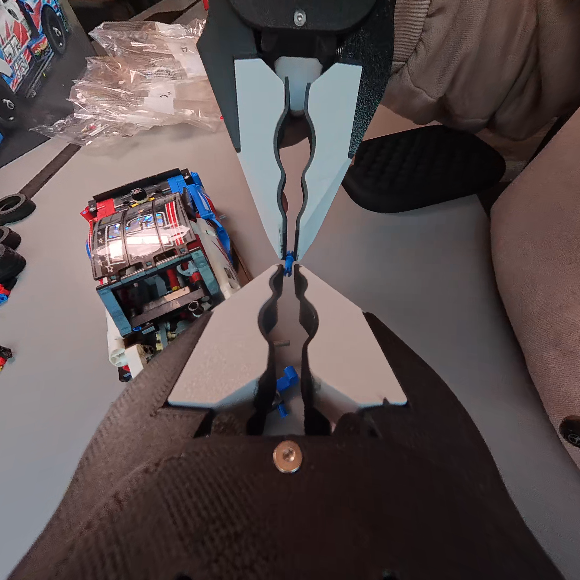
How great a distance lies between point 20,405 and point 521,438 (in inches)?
14.17

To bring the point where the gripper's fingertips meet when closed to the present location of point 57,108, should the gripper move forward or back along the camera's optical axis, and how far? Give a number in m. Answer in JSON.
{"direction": "forward", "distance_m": 0.280}

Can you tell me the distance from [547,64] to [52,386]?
50.3 cm

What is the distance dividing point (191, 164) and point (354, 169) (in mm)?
234

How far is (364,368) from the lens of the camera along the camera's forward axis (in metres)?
0.07

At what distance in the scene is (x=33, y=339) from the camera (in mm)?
221

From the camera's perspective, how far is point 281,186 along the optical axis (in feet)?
0.45

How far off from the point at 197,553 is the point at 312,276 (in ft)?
0.32

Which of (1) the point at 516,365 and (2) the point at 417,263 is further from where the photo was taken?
(2) the point at 417,263

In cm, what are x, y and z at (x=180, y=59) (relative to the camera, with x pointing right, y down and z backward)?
(-17.9, -37.6, -39.8)

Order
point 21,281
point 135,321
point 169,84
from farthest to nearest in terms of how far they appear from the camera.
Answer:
point 169,84, point 21,281, point 135,321

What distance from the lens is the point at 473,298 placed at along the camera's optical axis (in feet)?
0.69

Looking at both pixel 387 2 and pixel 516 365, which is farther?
pixel 516 365

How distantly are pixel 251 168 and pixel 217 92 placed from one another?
0.126 feet

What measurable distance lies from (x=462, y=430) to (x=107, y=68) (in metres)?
0.65

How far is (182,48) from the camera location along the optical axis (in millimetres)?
410

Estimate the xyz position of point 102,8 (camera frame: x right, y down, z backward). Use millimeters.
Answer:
(-490, -735, -635)

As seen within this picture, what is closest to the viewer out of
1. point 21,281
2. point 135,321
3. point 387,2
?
point 387,2

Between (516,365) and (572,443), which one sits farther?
(516,365)

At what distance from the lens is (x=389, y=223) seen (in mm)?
264

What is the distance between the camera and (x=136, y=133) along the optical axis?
1.385ft

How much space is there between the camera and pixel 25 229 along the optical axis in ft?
1.00

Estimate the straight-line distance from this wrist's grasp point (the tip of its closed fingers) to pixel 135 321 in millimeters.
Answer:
111

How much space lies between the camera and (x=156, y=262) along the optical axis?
0.17m

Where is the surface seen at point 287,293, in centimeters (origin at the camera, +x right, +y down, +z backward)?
(-0.2, 0.3, -22.8)

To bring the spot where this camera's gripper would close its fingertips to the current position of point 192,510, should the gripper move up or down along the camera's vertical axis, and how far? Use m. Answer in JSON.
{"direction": "down", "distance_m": 0.053}

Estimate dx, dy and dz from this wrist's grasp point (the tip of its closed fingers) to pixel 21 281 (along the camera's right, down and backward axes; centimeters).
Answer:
(-28.6, 0.6, -10.7)
